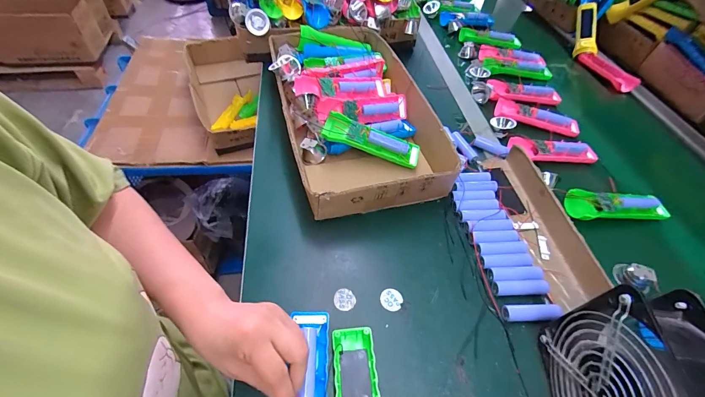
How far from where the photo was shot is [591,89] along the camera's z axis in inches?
31.41

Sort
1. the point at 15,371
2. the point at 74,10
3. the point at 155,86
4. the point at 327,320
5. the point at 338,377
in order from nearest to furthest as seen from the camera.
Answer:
the point at 15,371 < the point at 338,377 < the point at 327,320 < the point at 155,86 < the point at 74,10

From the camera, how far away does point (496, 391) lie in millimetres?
335

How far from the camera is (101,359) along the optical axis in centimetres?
18.1

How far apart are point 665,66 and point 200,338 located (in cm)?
100.4

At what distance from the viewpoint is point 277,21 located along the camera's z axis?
660 millimetres

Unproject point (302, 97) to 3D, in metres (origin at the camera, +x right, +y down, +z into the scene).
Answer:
(-0.079, -0.157, 0.500)

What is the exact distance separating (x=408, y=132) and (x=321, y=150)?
0.155 meters

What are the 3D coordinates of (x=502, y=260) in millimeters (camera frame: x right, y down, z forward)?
(196, 81, 418)

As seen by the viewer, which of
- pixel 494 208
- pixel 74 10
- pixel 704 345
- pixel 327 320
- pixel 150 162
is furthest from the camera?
pixel 74 10

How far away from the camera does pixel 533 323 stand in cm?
37.6

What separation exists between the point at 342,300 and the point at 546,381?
237mm

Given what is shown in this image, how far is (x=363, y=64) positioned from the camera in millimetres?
588

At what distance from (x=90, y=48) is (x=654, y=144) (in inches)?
91.14

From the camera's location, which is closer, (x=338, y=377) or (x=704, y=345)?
(x=704, y=345)

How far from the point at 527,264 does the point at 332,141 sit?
326 millimetres

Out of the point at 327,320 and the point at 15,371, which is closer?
the point at 15,371

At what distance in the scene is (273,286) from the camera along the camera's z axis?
1.268 feet

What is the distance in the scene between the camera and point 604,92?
2.539 ft

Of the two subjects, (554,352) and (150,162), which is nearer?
(554,352)

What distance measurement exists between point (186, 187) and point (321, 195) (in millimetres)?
887

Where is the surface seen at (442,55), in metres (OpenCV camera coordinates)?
(0.219, -0.348, 0.781)

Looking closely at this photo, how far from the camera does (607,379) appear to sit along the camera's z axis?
0.266m
